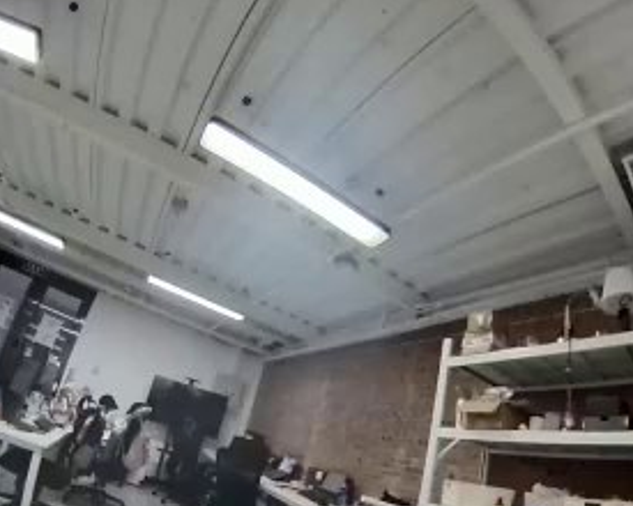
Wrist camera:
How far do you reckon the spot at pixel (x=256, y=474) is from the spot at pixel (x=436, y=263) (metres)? Looks like 2.69 m.
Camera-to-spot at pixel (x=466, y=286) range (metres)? Estimated at 3.11 m.
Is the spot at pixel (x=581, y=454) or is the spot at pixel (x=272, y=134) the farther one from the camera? That would be the spot at pixel (x=272, y=134).
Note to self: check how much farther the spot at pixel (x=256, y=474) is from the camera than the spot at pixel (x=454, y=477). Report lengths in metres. About 0.98 m.
